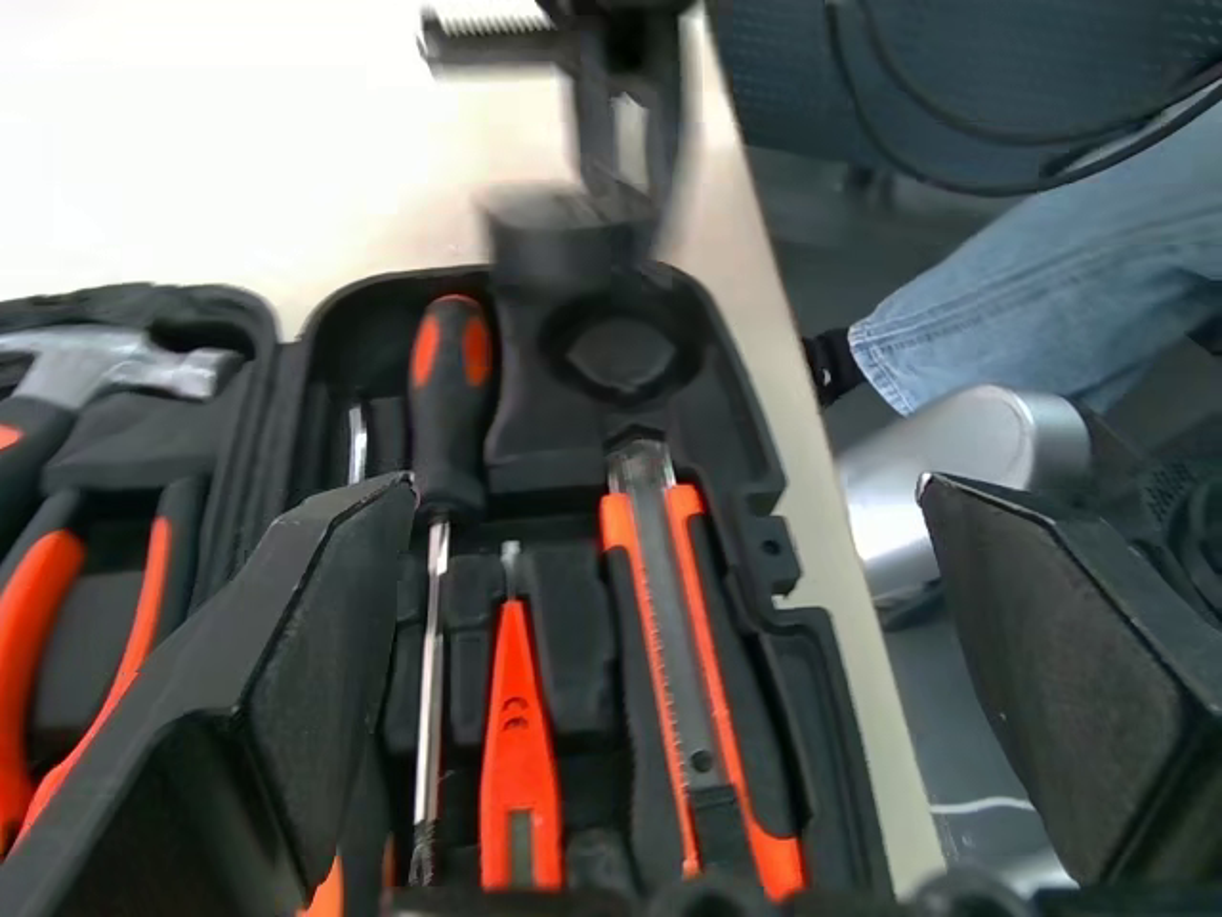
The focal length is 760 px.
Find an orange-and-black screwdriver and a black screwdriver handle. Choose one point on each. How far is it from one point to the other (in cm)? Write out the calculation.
Orange-and-black screwdriver: pixel (520, 784), depth ≈ 16.8 cm
Black screwdriver handle: pixel (451, 352), depth ≈ 24.1 cm
Difference across the image ≈ 11.1 cm
Depth difference = 24.1 - 16.8 = 7.3 cm
Distance = sqrt(difference across the image^2 + depth difference^2) = sqrt(11.1^2 + 7.3^2) = 13.3 cm
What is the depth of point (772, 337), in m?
0.28
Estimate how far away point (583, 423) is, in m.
0.23
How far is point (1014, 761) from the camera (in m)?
0.08
